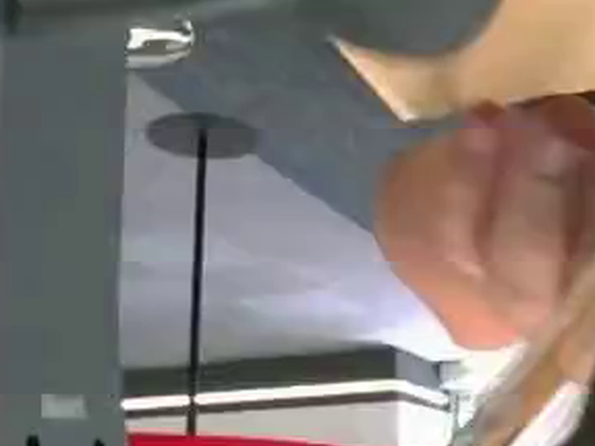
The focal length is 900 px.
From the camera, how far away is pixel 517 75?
54.9 cm

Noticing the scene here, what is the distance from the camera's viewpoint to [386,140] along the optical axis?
8.728 ft

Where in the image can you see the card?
[571, 316]

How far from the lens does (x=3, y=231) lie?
126.3 centimetres

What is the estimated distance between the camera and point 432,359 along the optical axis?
6.13m
